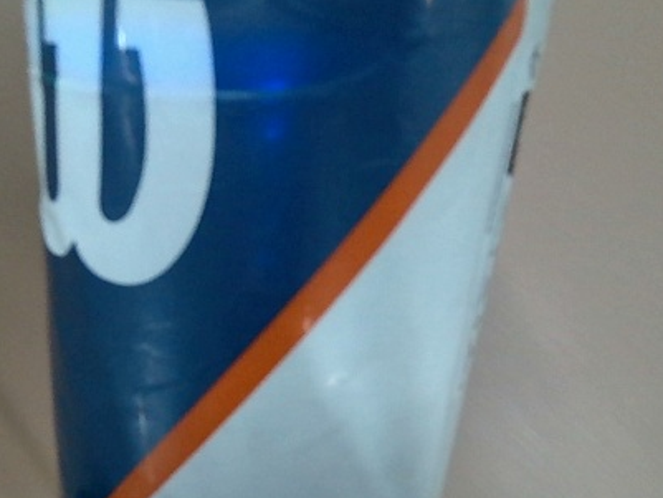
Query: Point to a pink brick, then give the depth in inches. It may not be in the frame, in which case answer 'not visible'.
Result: not visible
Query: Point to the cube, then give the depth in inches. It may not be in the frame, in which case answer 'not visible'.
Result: not visible
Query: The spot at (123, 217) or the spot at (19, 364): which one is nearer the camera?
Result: spot at (123, 217)
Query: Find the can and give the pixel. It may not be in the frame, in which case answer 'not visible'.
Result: (285, 293)
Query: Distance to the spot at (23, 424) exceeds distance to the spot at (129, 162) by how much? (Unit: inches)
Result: 7.2
